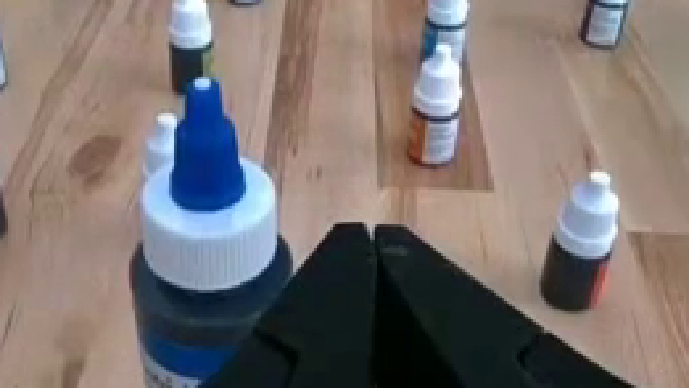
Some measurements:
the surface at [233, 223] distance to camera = 17 cm
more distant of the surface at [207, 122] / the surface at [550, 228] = the surface at [550, 228]
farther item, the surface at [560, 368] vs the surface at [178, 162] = the surface at [178, 162]
